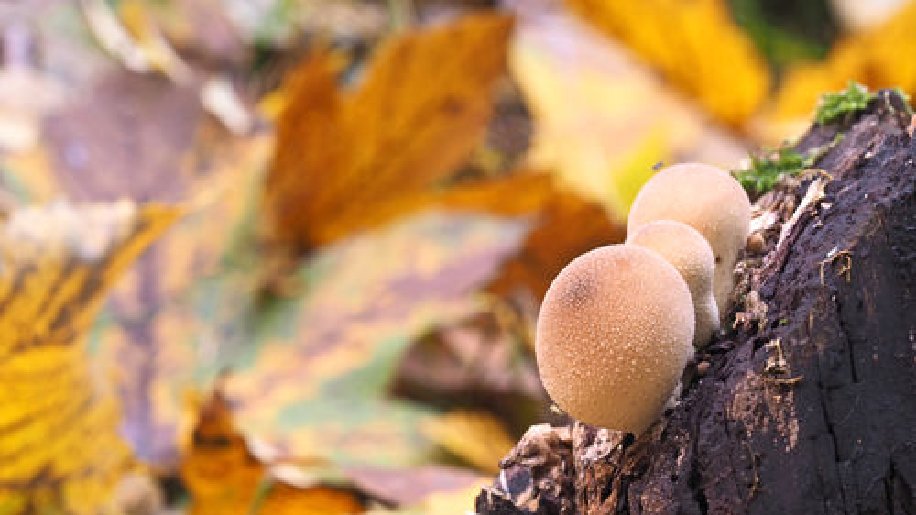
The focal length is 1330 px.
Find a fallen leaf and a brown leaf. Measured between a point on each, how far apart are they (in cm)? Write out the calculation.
Fallen leaf: at (359, 338), depth ≈ 33.5 cm
Brown leaf: at (381, 131), depth ≈ 37.0 cm
Difference in the image plane ≈ 5.6 cm
Depth difference = 37.0 - 33.5 = 3.5 cm
Distance = √(difference in the image plane² + depth difference²) = √(5.6² + 3.5²) = 6.6 cm
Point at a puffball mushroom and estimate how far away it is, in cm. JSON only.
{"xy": [614, 336], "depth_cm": 20.0}
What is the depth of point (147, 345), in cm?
33.4
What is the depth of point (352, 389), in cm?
32.7
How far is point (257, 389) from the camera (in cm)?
33.4
